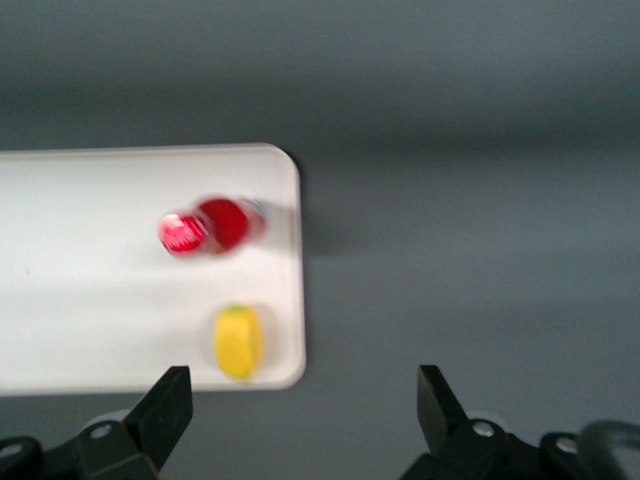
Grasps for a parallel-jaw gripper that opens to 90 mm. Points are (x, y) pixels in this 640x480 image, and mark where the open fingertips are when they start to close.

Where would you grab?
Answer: [[204, 265], [210, 193]]

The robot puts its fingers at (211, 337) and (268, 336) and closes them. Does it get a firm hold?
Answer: Yes

